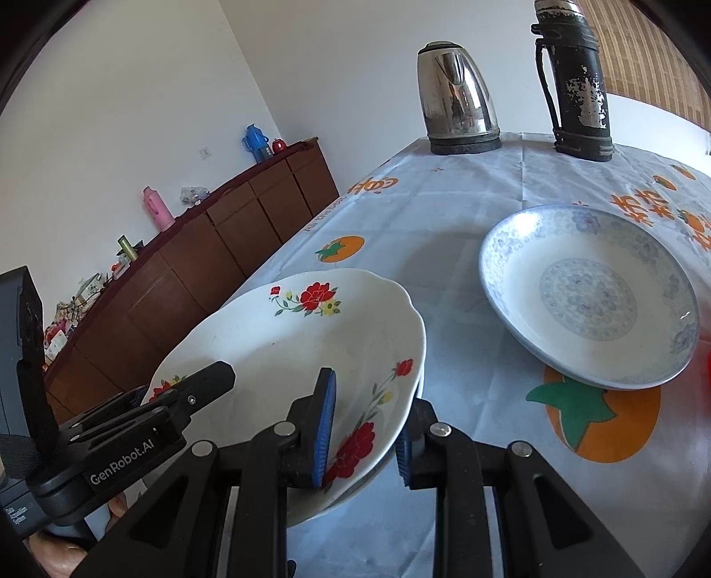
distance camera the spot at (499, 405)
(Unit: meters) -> 0.127 metres.
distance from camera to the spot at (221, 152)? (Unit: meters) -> 1.849 metres.
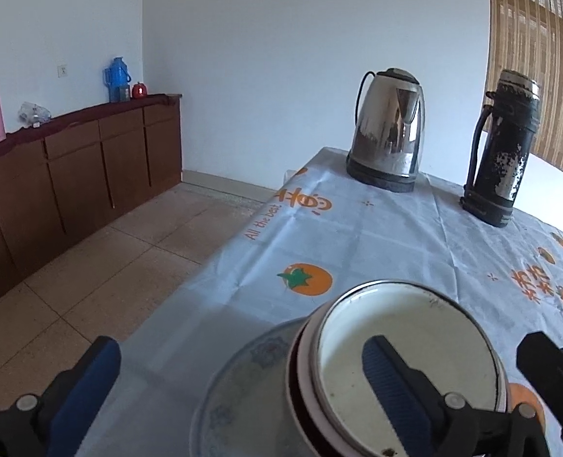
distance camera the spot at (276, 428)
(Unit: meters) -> 0.148 metres.
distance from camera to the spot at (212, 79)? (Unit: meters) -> 2.005 metres.
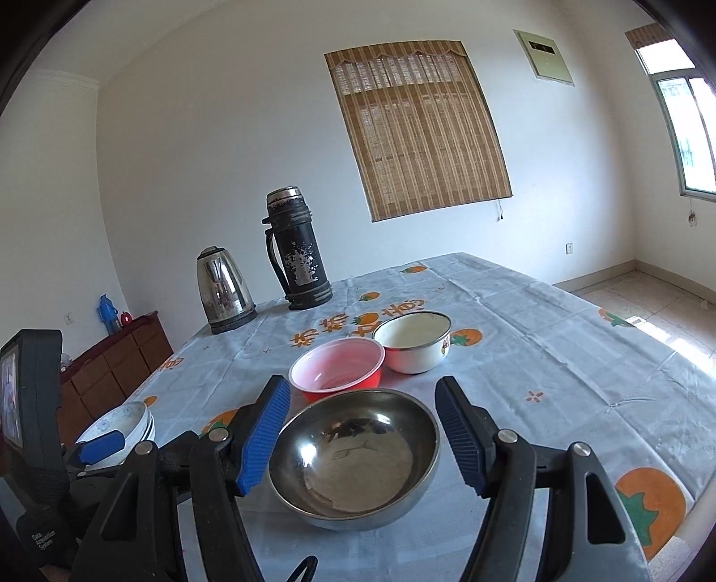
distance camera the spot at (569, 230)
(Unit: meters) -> 1.925 metres.
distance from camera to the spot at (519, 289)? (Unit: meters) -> 0.499 metres.
